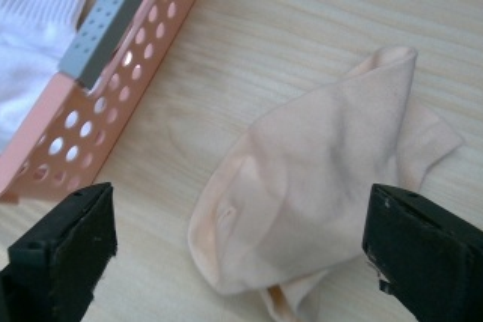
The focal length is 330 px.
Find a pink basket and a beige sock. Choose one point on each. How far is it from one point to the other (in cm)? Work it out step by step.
Pink basket: pixel (50, 161), depth ~ 15.8 cm
Beige sock: pixel (352, 137), depth ~ 17.3 cm
Gap in the image plane ~ 15.4 cm
Depth gap = 17.3 - 15.8 = 1.5 cm
Distance = sqrt(gap in the image plane**2 + depth gap**2) = sqrt(15.4**2 + 1.5**2) = 15.5 cm
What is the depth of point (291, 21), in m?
0.210
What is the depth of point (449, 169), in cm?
18.1
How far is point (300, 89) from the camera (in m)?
0.201
